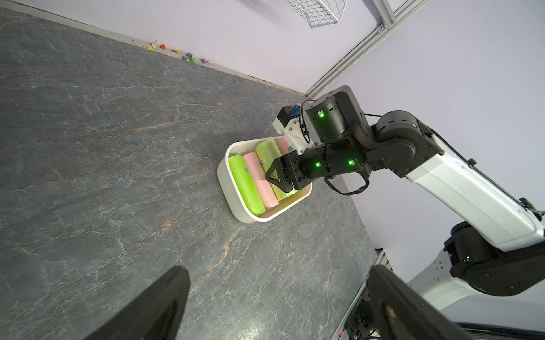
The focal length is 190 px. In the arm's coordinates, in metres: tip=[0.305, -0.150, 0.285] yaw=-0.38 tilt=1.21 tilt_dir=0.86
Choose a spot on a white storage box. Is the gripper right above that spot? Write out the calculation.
White storage box: at (239, 148)
Where the gripper would land: (147, 299)
Error right in the image ≈ 0.075 m
Error up in the image ≈ 0.255 m
Image right, in the arm's axes = (cos(yaw), sin(yaw)) = (cos(-0.38), sin(-0.38)) = (0.929, -0.371)
Image up, in the arm's axes = (-sin(yaw), cos(yaw)) = (0.371, 0.929)
Move = error right × image right + error up × image up = 0.075 × (0.929, -0.371) + 0.255 × (0.371, 0.929) = (0.164, 0.209) m
New position = tip + move = (0.305, -0.150) + (0.164, 0.209) = (0.469, 0.059) m
Distance to move = √(0.164² + 0.209²) = 0.266 m
Lined up (within 0.02 m)? 0.266 ≥ 0.02, so no
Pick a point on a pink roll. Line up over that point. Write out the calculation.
Pink roll: at (267, 196)
Where the gripper would land: (147, 299)
Error right in the image ≈ 0.162 m
Error up in the image ≈ 0.180 m
Image right, in the arm's axes = (cos(yaw), sin(yaw)) = (cos(-0.38), sin(-0.38)) = (0.929, -0.371)
Image up, in the arm's axes = (-sin(yaw), cos(yaw)) = (0.371, 0.929)
Move = error right × image right + error up × image up = 0.162 × (0.929, -0.371) + 0.180 × (0.371, 0.929) = (0.217, 0.107) m
New position = tip + move = (0.305, -0.150) + (0.217, 0.107) = (0.522, -0.043) m
Distance to move = √(0.217² + 0.107²) = 0.242 m
Already lined up (within 0.02 m)? 0.242 ≥ 0.02, so no
